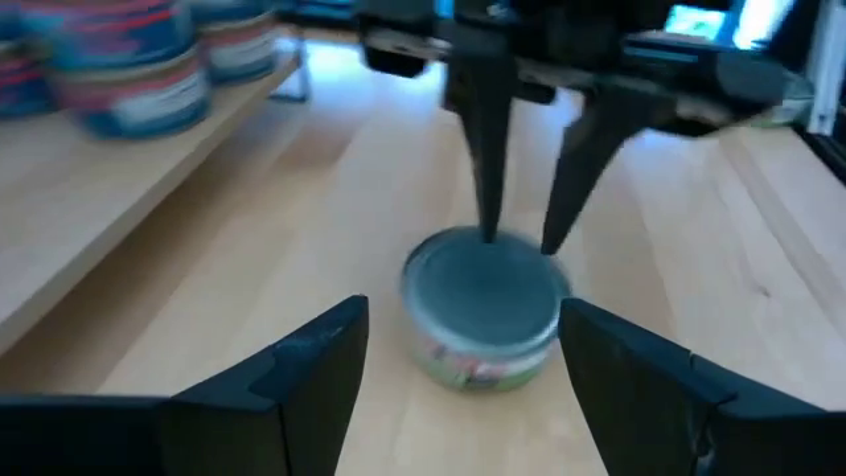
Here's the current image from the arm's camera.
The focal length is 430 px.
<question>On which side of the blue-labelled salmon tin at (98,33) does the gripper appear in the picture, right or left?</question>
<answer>Right.</answer>
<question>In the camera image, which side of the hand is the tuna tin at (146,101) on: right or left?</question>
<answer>Left.</answer>
